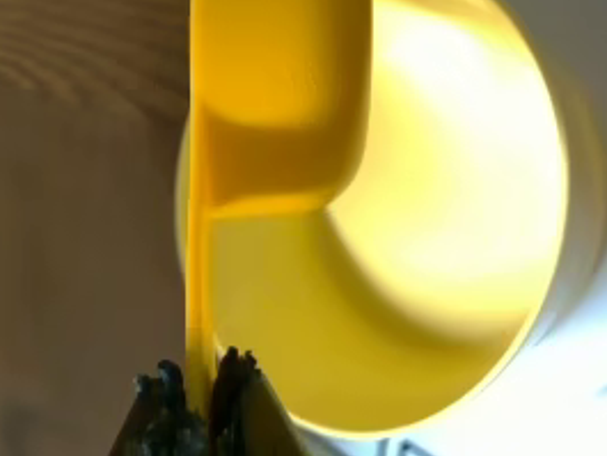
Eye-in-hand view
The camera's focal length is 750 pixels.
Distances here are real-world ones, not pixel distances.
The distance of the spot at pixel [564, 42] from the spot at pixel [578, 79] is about 0.01 metres.
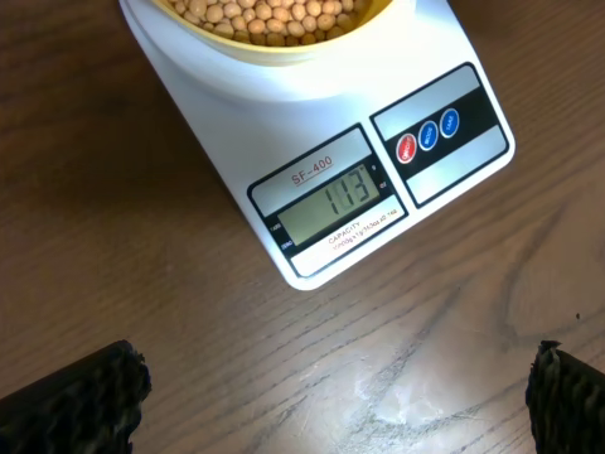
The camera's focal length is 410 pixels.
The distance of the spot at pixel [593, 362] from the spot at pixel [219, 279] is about 0.24 metres.
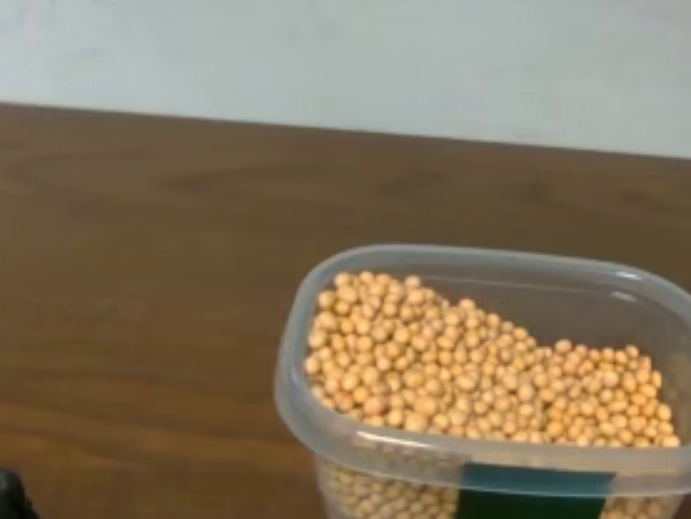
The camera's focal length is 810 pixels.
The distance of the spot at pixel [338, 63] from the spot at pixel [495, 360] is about 0.36 metres.
